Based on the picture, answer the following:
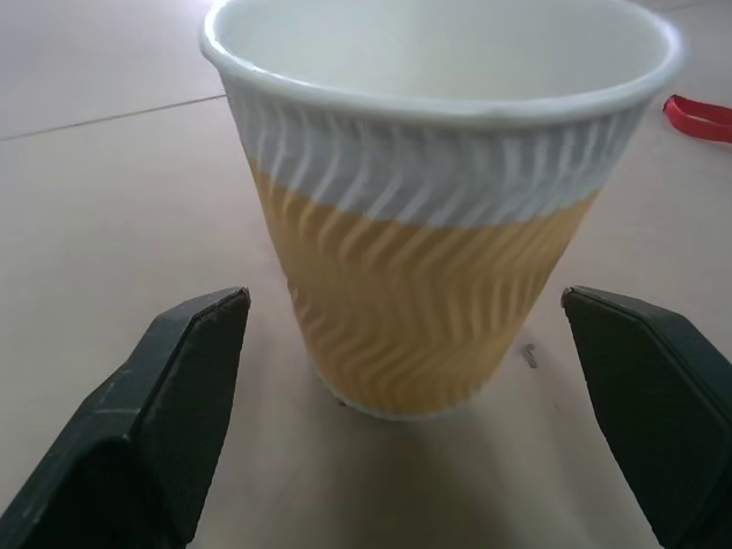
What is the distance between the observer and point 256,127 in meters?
0.063

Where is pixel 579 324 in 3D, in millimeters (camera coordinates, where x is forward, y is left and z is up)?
(95, -45, -11)

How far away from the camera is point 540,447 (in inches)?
4.08

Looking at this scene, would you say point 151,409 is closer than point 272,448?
Yes

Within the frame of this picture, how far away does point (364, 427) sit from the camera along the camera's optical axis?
0.107m

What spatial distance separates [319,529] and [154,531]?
0.123 ft

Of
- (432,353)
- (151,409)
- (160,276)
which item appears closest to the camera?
(151,409)

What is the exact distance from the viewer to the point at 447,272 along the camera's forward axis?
2.59 inches

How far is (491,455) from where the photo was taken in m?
0.103

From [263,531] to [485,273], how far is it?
67 mm

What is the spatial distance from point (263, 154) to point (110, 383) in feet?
0.125

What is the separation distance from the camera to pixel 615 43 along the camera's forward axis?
79mm

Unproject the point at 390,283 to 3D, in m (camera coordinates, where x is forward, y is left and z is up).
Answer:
(0.068, -0.004, -0.001)

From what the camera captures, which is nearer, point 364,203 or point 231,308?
point 364,203

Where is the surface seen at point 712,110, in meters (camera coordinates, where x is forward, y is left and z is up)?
(0.226, -0.174, 0.082)

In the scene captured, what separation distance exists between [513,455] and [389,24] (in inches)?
3.98

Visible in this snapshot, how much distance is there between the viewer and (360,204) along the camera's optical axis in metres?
0.062

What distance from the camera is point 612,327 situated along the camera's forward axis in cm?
8.2

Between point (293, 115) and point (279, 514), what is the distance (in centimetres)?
7.8

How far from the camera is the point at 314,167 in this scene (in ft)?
0.202

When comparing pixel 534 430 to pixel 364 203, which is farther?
pixel 534 430

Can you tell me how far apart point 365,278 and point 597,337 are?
0.050m

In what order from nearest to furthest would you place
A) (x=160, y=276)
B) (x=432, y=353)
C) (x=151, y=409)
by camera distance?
1. (x=151, y=409)
2. (x=432, y=353)
3. (x=160, y=276)
